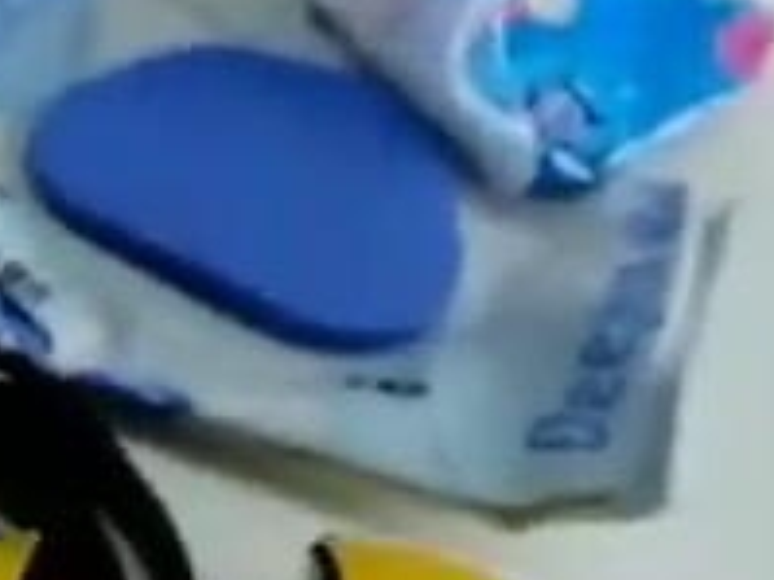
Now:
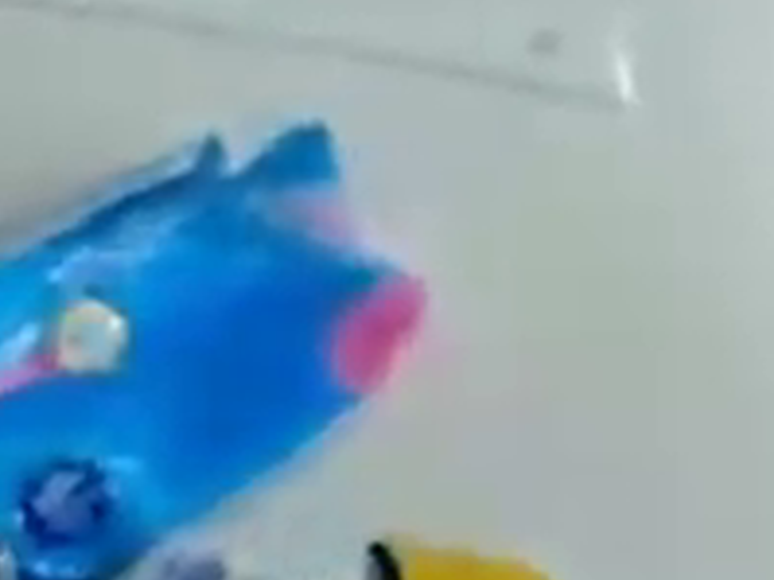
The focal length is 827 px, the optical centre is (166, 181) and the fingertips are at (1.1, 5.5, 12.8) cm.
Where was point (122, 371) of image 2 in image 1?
[574, 27]
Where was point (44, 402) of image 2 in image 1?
[521, 39]
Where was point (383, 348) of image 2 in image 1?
[753, 55]
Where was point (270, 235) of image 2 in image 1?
out of view
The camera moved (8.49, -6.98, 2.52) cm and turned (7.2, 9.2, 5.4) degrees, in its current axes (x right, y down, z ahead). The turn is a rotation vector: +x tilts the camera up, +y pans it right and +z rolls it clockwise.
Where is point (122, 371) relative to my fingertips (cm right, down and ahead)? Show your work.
Same point in image 1: (574, 27)
Lens distortion: too large to triangulate
Depth by eye: about 19.5 cm
Right of the camera = (x - centre x) * depth / focal length = (122 - 166) * 19.5 / 827 = -1.0 cm
Down from the camera = (y - centre y) * depth / focal length = (371 - 181) * 19.5 / 827 = 4.5 cm
Offset = (right, down, depth) - fingertips = (-1.0, 4.5, 19.5) - (1.1, 5.5, 12.8) = (-2.1, -1.0, 6.7) cm
Would the fingertips close on that exact spot? no
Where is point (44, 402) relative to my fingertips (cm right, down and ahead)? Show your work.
Same point in image 1: (521, 39)
Lens distortion: too large to triangulate
Depth by eye: about 18.6 cm
Right of the camera = (x - centre x) * depth / focal length = (44 - 166) * 18.6 / 827 = -2.7 cm
Down from the camera = (y - centre y) * depth / focal length = (402 - 181) * 18.6 / 827 = 5.0 cm
Offset = (right, down, depth) - fingertips = (-2.7, 5.0, 18.6) - (1.1, 5.5, 12.8) = (-3.8, -0.5, 5.8) cm
Would the fingertips close on that exact spot? no
